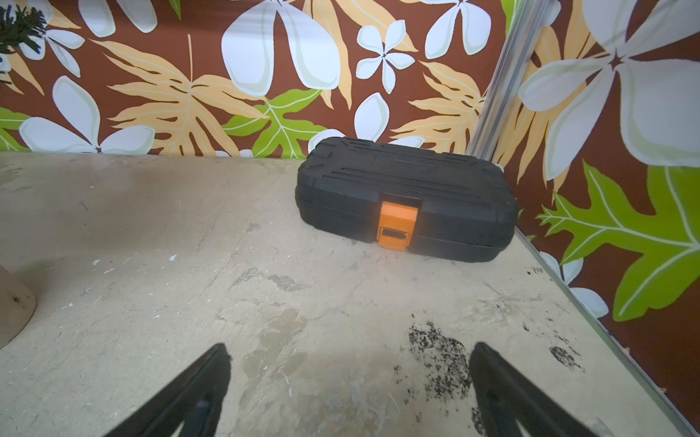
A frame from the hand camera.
Judging by the image, how wide do you think the orange latch is (millimetres)? Leave out the unit.
Answer: 36
How far from the camera would you say the black case is (millimetres)? Leave out the unit.
Answer: 278
